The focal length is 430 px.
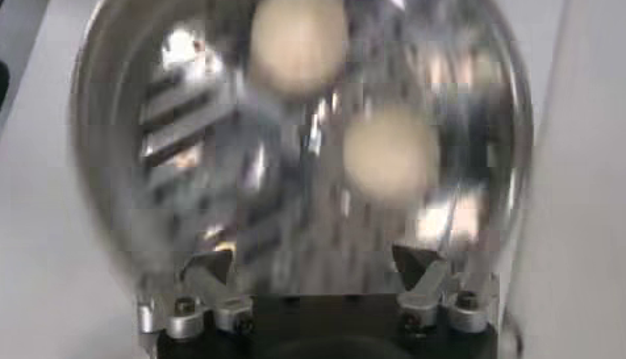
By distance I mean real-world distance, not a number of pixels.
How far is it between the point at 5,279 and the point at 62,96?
0.191 m

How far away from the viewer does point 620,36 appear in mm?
578

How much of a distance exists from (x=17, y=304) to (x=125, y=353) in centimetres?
11.6

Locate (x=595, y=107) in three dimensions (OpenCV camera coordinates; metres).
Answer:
(0.366, -0.094, 0.563)

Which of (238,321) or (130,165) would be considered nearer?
(238,321)

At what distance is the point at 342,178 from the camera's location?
333 mm

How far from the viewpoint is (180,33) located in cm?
31.0

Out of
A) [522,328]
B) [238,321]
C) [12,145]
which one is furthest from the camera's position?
[522,328]

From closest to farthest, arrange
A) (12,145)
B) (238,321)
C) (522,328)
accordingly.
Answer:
(238,321) → (12,145) → (522,328)

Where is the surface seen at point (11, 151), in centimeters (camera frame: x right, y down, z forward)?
(-30.5, -2.8, 42.6)

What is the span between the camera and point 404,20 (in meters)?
0.327

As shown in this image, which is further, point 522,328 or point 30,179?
point 522,328

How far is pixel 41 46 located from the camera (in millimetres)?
431

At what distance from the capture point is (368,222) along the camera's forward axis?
0.335m

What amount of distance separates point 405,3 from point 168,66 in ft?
0.597

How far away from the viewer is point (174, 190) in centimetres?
31.4

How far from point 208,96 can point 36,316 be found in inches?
11.76

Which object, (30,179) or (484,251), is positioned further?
(30,179)

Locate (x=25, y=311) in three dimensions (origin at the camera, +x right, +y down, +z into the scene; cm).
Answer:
(-28.5, 13.0, 42.4)

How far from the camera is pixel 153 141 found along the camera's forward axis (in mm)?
310

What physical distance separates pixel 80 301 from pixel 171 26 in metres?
0.298

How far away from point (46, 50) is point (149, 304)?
1.288 feet

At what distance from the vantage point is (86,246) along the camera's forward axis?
43.7cm
